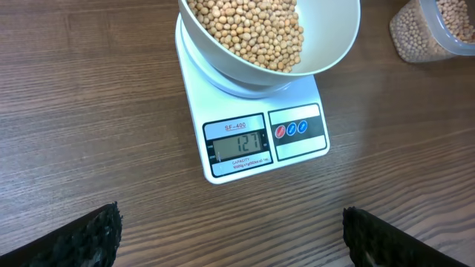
sideways move needed to align with the scale at (x=259, y=141), in millimetres? Leave out the unit. Count right as positive.
Answer: 23
You're looking through the wrist camera. How would you move to aim straight at the bowl at (x=331, y=51), in millimetres? Leave out the unit. Positive means right and down.
Answer: [86, -43]
What is the projected distance from the fingertips to the bowl at (x=331, y=51) along the approach direction, in millimetres? Leave out the unit.
Answer: 160
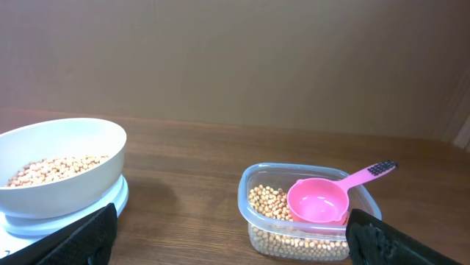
sideways move needed to align with the pink scoop at (x=319, y=200), in millimetres? Leave out the unit. Use signs: + is right.
Answer: 118
What is the projected distance from the fingertips to the pink scoop at (x=319, y=200) along the approach direction, in millimetres? Leave out the unit.
Answer: 187
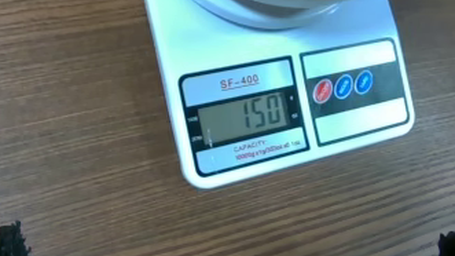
sideways move needed to align with the scale at (x=202, y=47), in millimetres? Leave out the unit. Use signs: + is right.
Answer: -22
What is the projected distance from the fingertips to the scale at (x=202, y=47) along the approach direction, in millimetres? Leave out the unit.
Answer: 159
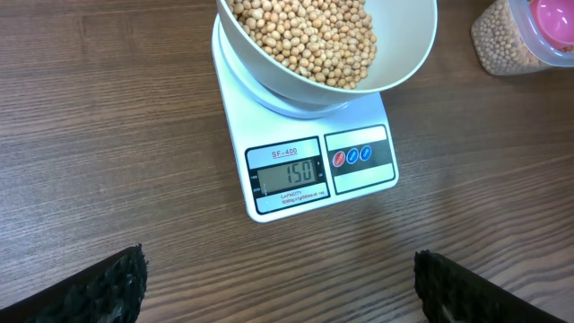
sideways move needed to align with the scale at (x=364, y=183), in millimetres? Leave out the unit. Positive means right.
Answer: 72
What is the projected distance from the fingertips to the scale at (x=364, y=183) along the approach direction, in millimetres? Leave out the unit.
Answer: 165
